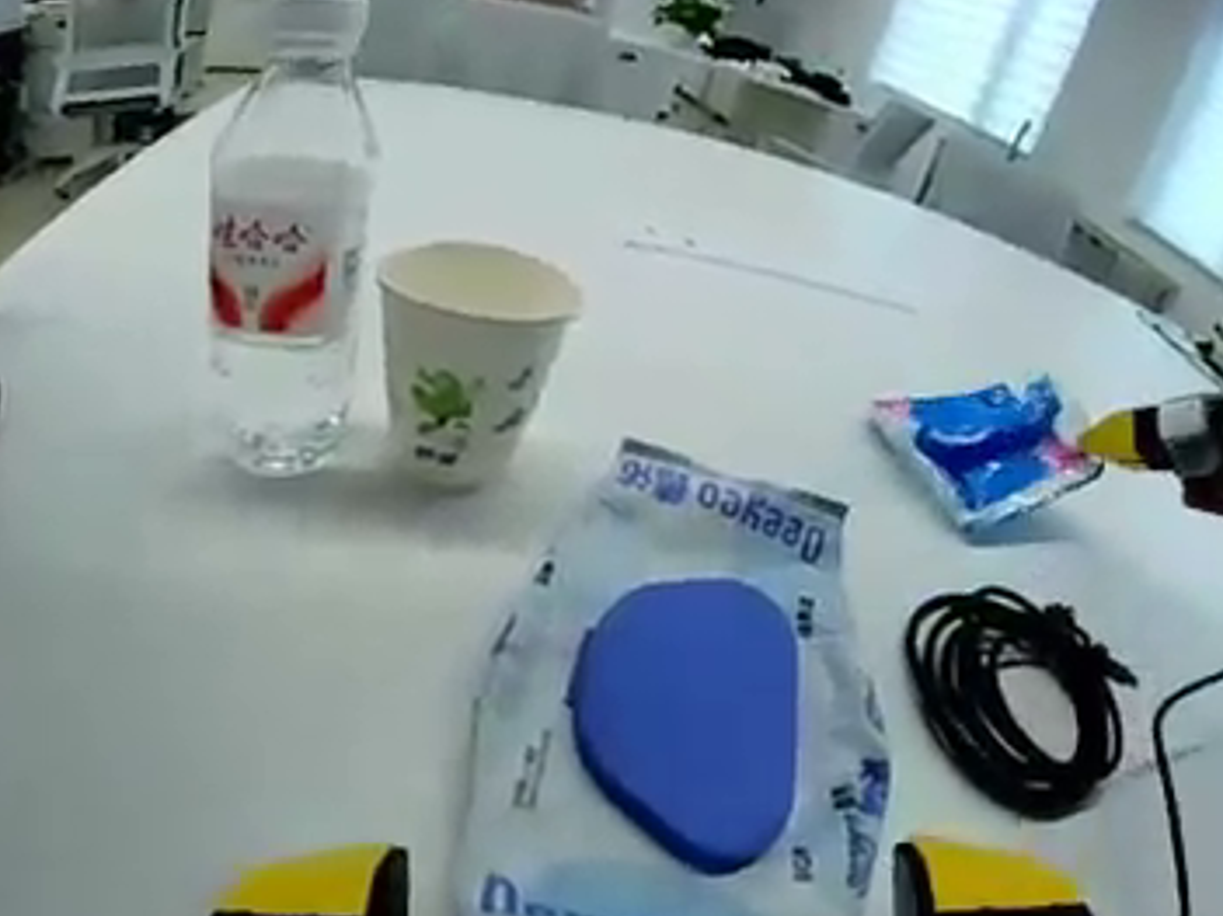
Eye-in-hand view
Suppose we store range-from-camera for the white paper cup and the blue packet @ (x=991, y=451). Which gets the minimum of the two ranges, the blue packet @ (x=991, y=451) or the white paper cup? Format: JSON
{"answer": "the white paper cup"}
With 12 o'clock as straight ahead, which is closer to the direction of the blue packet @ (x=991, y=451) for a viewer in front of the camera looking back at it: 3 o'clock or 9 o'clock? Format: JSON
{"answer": "9 o'clock"}
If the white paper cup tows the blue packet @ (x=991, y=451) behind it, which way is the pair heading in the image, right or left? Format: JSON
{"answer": "left"}
